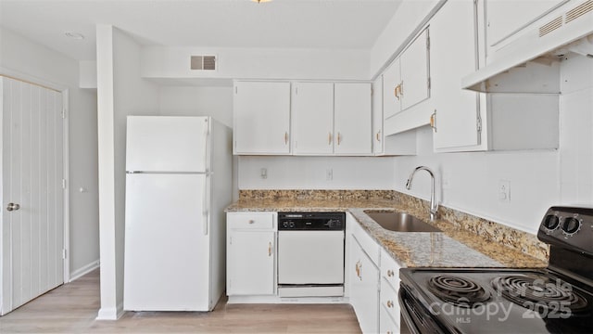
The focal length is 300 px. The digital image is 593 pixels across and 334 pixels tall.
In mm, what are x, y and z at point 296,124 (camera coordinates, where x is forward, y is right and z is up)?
(3051, 5, 431)

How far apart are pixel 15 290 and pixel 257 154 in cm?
243

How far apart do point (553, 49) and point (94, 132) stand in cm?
419

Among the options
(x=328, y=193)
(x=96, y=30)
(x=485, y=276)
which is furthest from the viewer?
(x=328, y=193)

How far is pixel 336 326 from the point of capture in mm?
2422

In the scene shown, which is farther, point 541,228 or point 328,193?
point 328,193

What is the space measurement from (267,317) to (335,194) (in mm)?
1462

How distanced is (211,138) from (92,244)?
2317 millimetres

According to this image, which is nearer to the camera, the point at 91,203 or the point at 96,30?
the point at 96,30

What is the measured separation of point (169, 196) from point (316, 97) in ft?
5.52

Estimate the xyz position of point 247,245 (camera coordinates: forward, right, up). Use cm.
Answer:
(273, -45, -72)

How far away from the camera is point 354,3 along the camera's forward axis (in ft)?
7.11

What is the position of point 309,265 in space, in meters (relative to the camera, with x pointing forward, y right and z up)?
(2.75, 0.12, -0.91)

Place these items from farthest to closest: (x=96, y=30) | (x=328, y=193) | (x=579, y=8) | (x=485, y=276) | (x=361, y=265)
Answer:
(x=328, y=193) → (x=96, y=30) → (x=361, y=265) → (x=485, y=276) → (x=579, y=8)

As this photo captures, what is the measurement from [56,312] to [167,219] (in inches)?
51.2

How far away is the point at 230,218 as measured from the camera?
2730 mm

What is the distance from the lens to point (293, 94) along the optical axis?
10.00ft

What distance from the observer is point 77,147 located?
333cm

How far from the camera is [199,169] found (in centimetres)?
246

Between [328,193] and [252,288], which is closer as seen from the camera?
[252,288]

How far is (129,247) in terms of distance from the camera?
2.50 m

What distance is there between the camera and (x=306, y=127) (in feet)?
10.0

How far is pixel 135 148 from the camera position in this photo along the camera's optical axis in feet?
8.10
